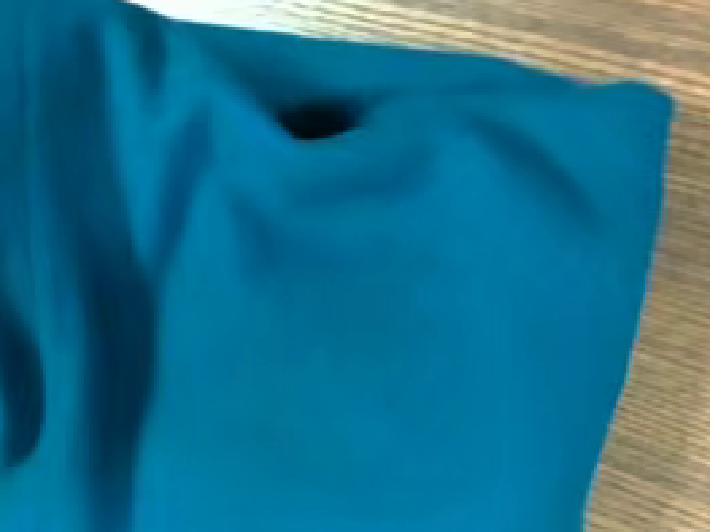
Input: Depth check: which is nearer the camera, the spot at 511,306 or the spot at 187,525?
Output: the spot at 511,306
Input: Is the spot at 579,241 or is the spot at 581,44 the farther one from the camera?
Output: the spot at 581,44
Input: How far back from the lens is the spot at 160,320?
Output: ~21.9 cm
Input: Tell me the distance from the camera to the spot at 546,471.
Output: ~19.8 cm
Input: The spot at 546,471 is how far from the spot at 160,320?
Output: ~9.9 cm
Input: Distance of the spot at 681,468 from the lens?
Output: ~22.3 cm
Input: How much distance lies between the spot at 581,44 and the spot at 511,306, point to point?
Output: ~7.7 cm
